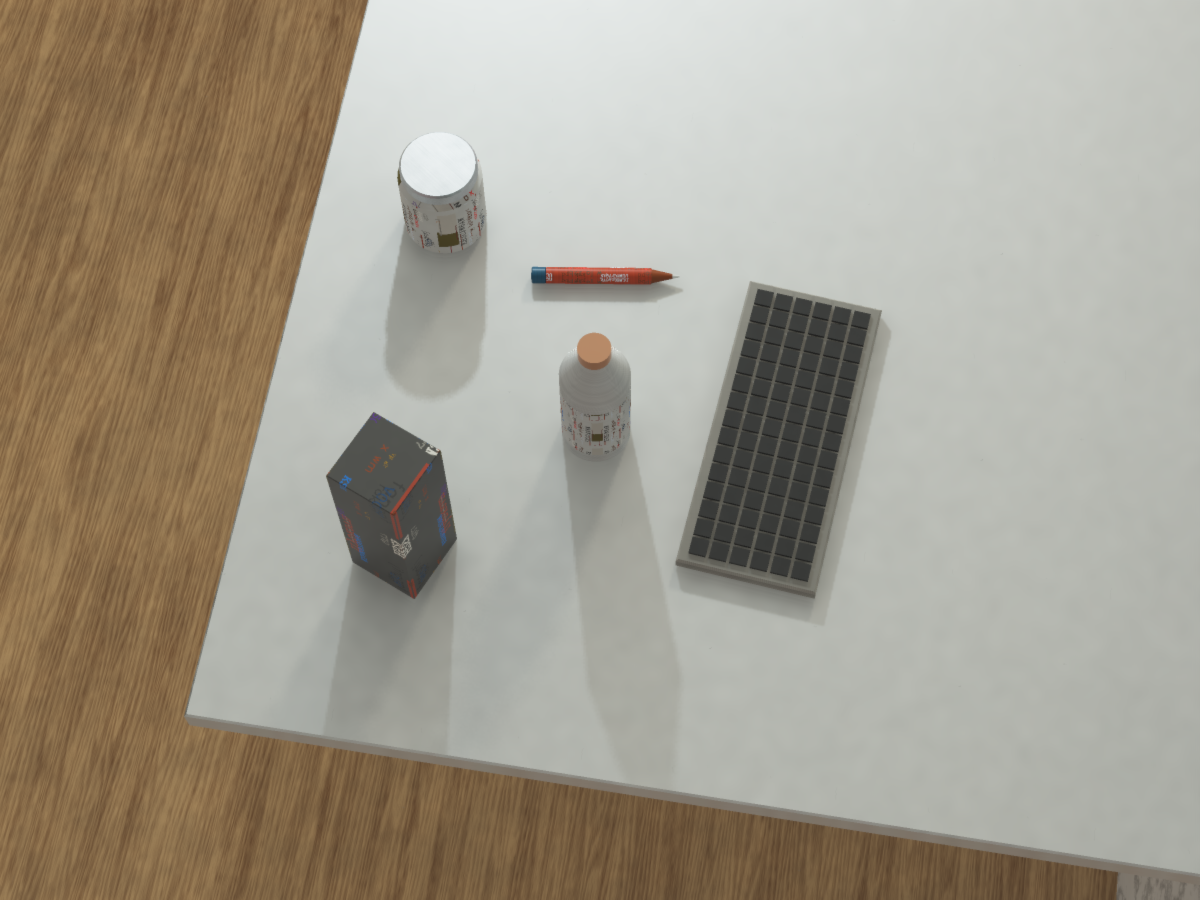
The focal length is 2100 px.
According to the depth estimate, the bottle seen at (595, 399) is 1.85 m from the camera.
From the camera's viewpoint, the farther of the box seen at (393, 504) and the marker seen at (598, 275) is the marker.
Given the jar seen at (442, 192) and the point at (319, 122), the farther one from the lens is the point at (319, 122).
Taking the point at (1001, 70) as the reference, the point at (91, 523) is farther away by 0.72 m.
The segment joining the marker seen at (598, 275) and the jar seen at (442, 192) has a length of 0.17 m.
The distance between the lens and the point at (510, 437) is 1.97 m.
